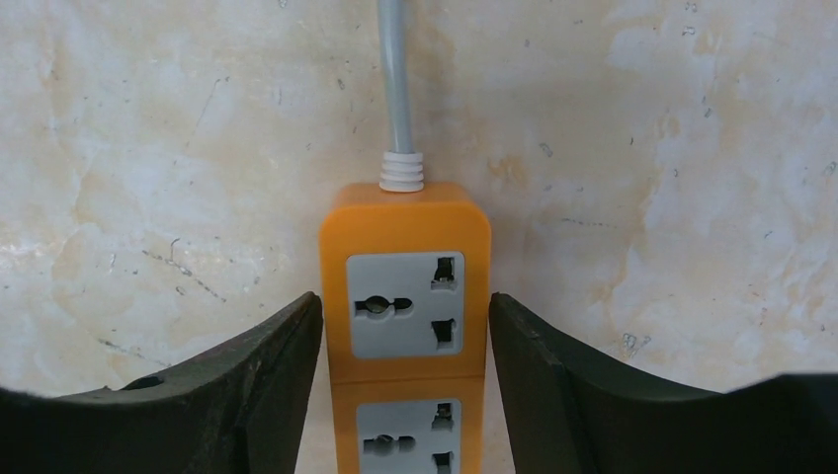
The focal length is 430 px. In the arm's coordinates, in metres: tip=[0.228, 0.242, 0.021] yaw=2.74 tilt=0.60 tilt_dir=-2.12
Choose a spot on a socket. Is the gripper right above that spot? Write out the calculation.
Socket: pixel (405, 285)
Spot straight below the gripper: (407, 298)
Error right in the picture ≈ -0.003 m
Error up in the picture ≈ 0.014 m
Picture right, in the arm's axes = (cos(yaw), sin(yaw)) = (cos(2.74), sin(2.74)) = (-0.920, 0.391)
Picture up, in the arm's axes = (-sin(yaw), cos(yaw)) = (-0.391, -0.920)
Move = error right * picture right + error up * picture up = -0.003 * (-0.920, 0.391) + 0.014 * (-0.391, -0.920) = (-0.003, -0.014) m
Target = tip + move = (0.228, 0.242) + (-0.003, -0.014) = (0.225, 0.228) m
Distance to move = sqrt((-0.003)^2 + (-0.014)^2) = 0.014 m
Lined up (within 0.02 m)? 0.014 < 0.02, so yes
